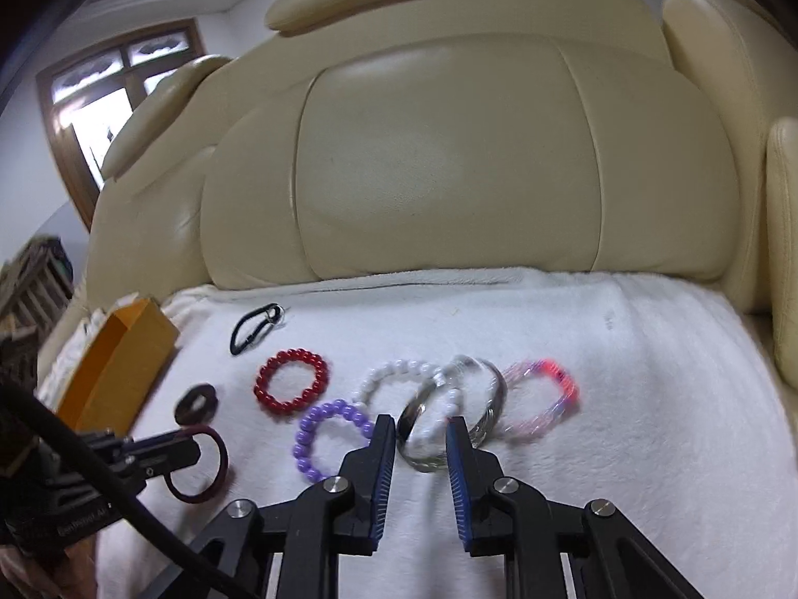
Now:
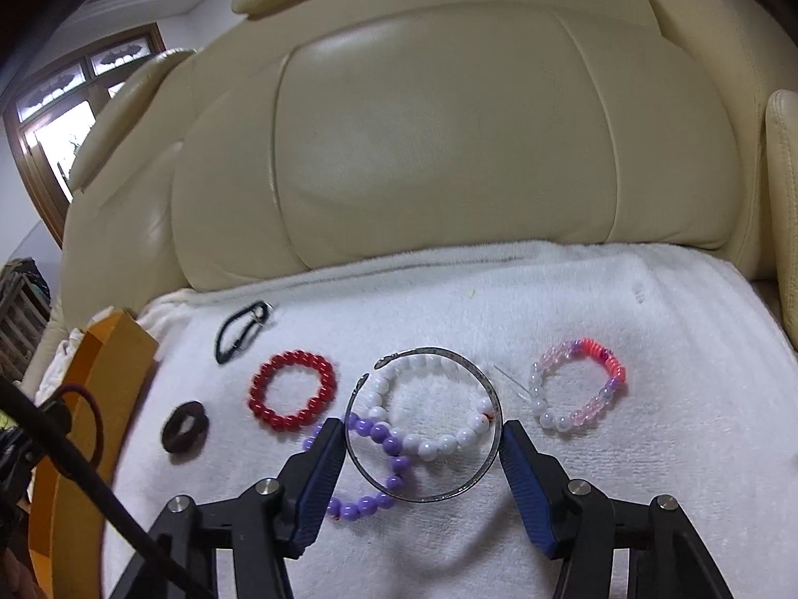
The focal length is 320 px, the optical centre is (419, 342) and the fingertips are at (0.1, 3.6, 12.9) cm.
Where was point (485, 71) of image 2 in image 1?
[484, 107]
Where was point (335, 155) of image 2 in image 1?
[347, 181]
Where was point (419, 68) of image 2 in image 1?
[426, 102]
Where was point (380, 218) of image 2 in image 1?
[383, 239]
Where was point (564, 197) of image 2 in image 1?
[549, 228]
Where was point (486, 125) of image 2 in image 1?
[480, 160]
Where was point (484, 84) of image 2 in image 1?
[482, 119]
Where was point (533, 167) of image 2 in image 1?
[521, 200]
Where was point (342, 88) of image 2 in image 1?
[358, 118]
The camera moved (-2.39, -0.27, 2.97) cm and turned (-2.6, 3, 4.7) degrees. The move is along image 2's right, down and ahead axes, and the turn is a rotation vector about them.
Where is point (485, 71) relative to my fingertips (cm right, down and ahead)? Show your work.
Match in image 1: (484, 107)
Lens distortion: too large to triangulate
Estimated depth ≈ 17.6 cm
Right of the camera ≈ 5.0 cm
Down from the camera ≈ -20.7 cm
From the fingertips = (right, down, depth) - fingertips = (5.0, -20.7, 17.6) - (0.1, 3.6, 12.9) = (4.9, -24.3, 4.7) cm
Between the fingers? no
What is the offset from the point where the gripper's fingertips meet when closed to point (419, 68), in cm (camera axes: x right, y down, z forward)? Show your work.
Match in image 1: (426, 102)
Lens distortion: too large to triangulate
Estimated depth ≈ 18.4 cm
Right of the camera ≈ 0.0 cm
Down from the camera ≈ -21.6 cm
From the fingertips = (right, down, depth) - fingertips = (0.0, -21.6, 18.4) - (0.1, 3.6, 12.9) = (-0.1, -25.2, 5.5) cm
Between the fingers? no
